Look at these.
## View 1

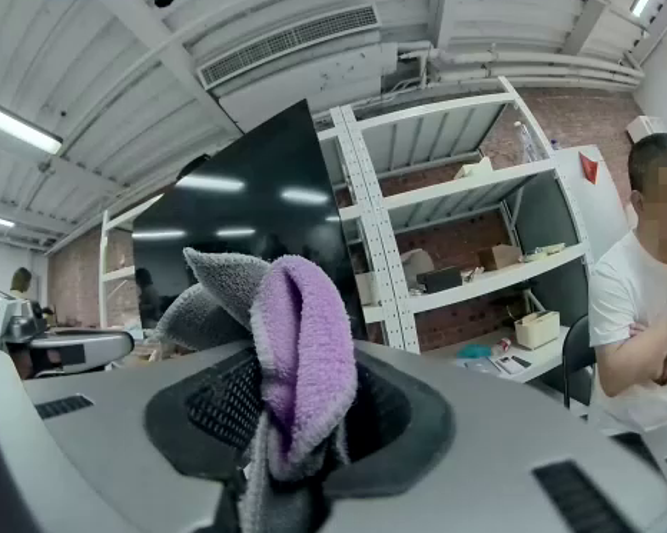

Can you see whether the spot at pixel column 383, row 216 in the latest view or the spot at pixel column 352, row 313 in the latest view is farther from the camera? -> Looking at the spot at pixel column 383, row 216 in the latest view and the spot at pixel column 352, row 313 in the latest view, the one further back is the spot at pixel column 383, row 216 in the latest view.
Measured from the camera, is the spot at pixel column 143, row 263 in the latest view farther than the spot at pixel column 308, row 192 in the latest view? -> Yes
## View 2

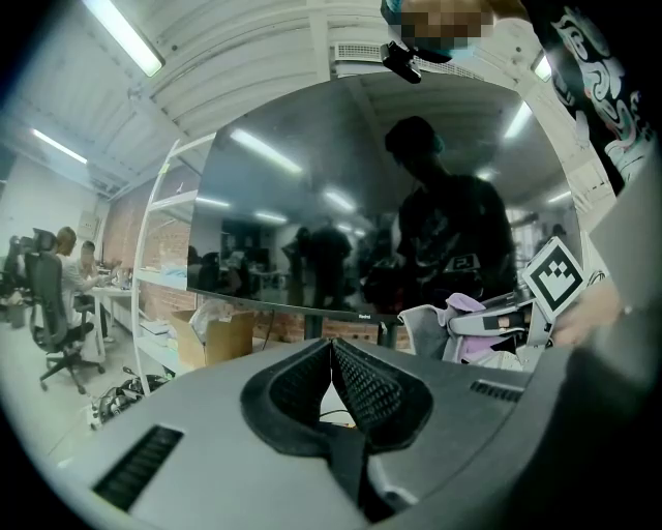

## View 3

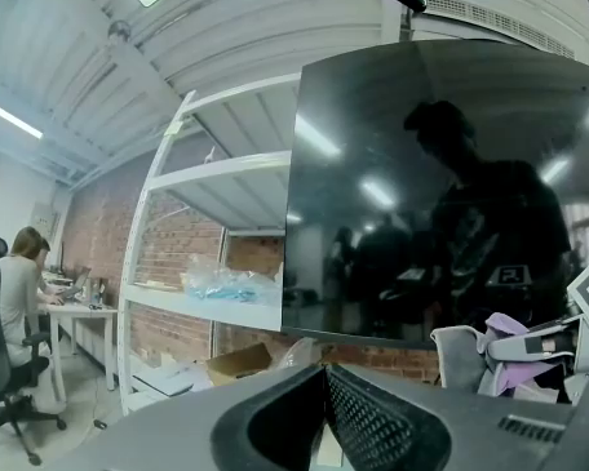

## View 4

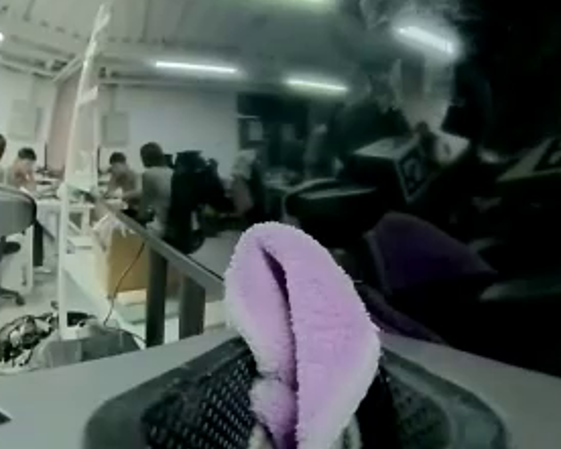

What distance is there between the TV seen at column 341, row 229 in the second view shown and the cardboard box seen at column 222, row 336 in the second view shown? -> The TV seen at column 341, row 229 in the second view shown and the cardboard box seen at column 222, row 336 in the second view shown sit about 0.726 m from each other.
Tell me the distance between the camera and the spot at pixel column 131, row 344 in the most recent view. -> The spot at pixel column 131, row 344 in the most recent view sits 0.864 m from the camera.
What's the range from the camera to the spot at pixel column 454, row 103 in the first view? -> The distance from the camera to the spot at pixel column 454, row 103 in the first view is 0.866 m.
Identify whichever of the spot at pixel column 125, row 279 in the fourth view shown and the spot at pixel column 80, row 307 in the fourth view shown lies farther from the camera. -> Of the spot at pixel column 125, row 279 in the fourth view shown and the spot at pixel column 80, row 307 in the fourth view shown, the camera is farther from the spot at pixel column 80, row 307 in the fourth view shown.
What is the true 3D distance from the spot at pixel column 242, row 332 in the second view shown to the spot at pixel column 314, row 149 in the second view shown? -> The vector from the spot at pixel column 242, row 332 in the second view shown to the spot at pixel column 314, row 149 in the second view shown has a length of 0.914 m.
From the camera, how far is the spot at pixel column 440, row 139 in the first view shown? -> The spot at pixel column 440, row 139 in the first view shown lies at roughly 1.192 m from the camera.
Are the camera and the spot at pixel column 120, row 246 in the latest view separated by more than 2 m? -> No
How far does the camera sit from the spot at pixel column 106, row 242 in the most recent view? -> The estimated depth of the spot at pixel column 106, row 242 in the most recent view from the camera is 1.110 m.
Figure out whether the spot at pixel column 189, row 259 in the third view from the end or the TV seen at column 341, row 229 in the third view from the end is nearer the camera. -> The TV seen at column 341, row 229 in the third view from the end and the spot at pixel column 189, row 259 in the third view from the end differ in depth, and the closer of them is the TV seen at column 341, row 229 in the third view from the end.
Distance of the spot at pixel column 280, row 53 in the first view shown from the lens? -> Seen from the camera, the spot at pixel column 280, row 53 in the first view shown lies at a depth of 0.979 m.
